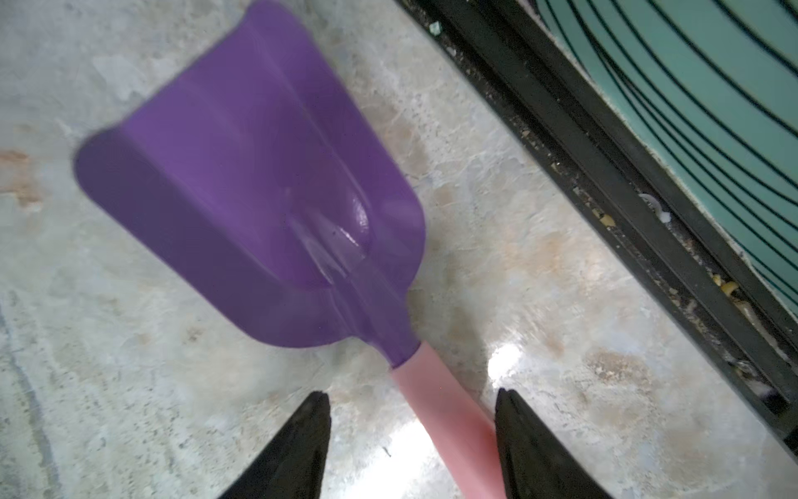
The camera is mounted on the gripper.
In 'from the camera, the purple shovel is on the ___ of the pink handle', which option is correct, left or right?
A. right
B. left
B
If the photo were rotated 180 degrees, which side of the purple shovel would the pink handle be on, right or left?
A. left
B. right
A
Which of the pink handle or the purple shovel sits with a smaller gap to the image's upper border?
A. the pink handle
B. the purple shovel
B
